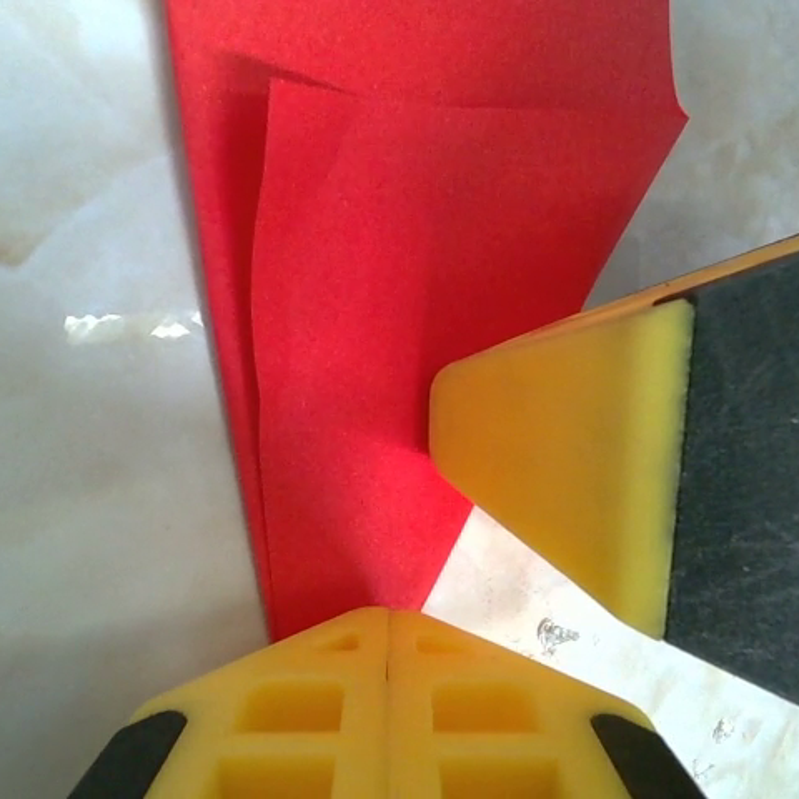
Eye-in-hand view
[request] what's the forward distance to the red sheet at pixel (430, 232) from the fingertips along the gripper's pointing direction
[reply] 2.5 cm more.
